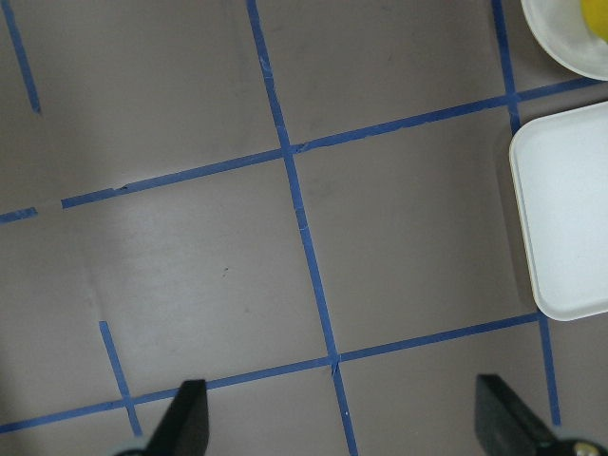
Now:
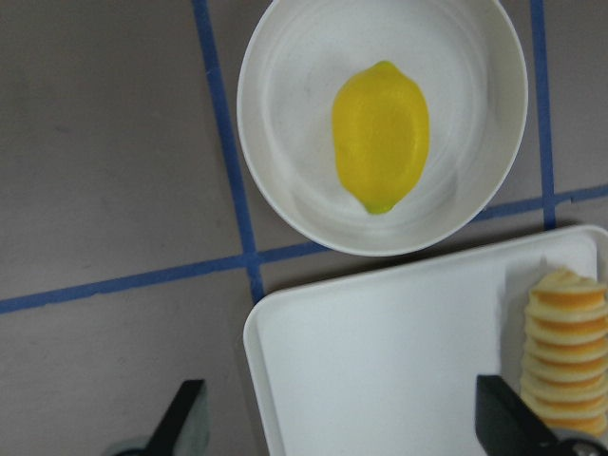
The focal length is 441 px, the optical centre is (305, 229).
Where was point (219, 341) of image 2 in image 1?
[486, 164]
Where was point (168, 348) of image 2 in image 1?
[449, 169]
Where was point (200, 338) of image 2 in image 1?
[472, 162]
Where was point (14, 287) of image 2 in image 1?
[348, 124]
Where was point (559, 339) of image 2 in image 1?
out of view
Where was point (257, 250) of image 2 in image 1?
[516, 91]
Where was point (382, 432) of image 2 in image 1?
out of view
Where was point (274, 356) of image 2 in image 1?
[526, 175]
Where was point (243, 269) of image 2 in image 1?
[505, 106]
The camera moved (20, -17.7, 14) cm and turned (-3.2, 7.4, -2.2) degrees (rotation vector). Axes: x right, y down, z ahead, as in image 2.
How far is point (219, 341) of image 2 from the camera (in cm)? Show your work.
Match in image 1: (486, 164)
Lens distortion: small
Corrected for the turn = (486, 164) rotated by (3.2, -7.4, 2.2) degrees = (426, 148)
Shift in x = 426 - 219 = 207 px
Pixels from centre = 426 - 305 = 121 px
Depth = (focal length * move right - pixels from centre * move ahead) / shift = (441 * 20 - 121 * 14) / 207 = (8820 - 1694) / 207 = 7126 / 207 = 34.4 cm
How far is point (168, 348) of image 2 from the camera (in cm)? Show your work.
Match in image 1: (449, 169)
Lens distortion: small
Corrected for the turn = (449, 169) rotated by (3.2, -7.4, 2.2) degrees = (392, 150)
Shift in x = 392 - 168 = 224 px
Pixels from centre = 392 - 305 = 87 px
Depth = (focal length * move right - pixels from centre * move ahead) / shift = (441 * 20 - 87 * 14) / 224 = (8820 - 1218) / 224 = 7602 / 224 = 33.9 cm
